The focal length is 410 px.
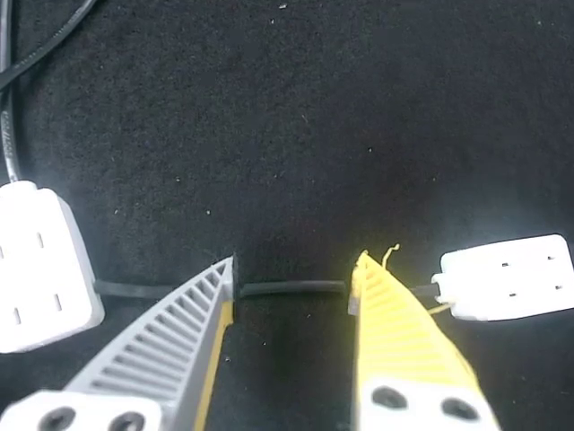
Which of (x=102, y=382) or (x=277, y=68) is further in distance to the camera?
(x=277, y=68)

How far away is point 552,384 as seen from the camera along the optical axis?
17.3 centimetres

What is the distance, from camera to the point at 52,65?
7.27 inches

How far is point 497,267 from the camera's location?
0.541ft

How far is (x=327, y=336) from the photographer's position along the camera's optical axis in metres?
0.17

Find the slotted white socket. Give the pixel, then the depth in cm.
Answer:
(508, 277), 16.3 cm

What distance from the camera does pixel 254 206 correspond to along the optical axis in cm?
17.8

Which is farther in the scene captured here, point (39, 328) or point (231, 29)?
point (231, 29)

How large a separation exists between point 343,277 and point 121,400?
0.381ft

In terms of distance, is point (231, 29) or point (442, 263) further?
point (231, 29)

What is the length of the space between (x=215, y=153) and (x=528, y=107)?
0.17 meters

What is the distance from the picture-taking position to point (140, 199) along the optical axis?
172 millimetres

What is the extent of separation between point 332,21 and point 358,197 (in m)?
0.10

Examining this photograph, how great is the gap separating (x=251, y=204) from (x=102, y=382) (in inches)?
4.21

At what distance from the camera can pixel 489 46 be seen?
229 millimetres

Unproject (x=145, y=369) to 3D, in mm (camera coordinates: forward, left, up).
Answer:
(85, 27, -33)

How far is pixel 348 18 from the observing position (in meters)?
0.22

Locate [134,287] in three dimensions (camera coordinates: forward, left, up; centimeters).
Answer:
(15.9, 5.5, -3.0)
